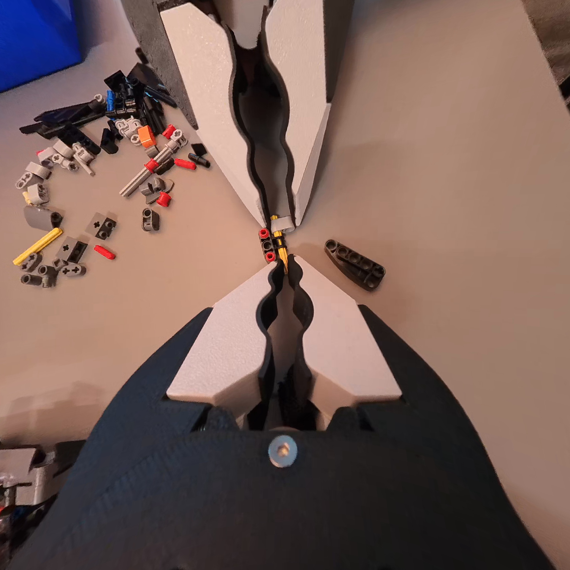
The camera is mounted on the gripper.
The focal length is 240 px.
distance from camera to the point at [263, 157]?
17.0 centimeters.
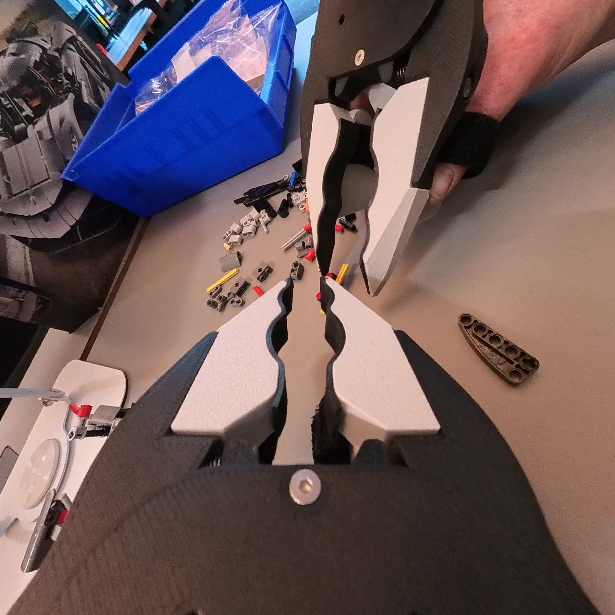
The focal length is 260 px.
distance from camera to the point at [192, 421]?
6.5 centimeters.
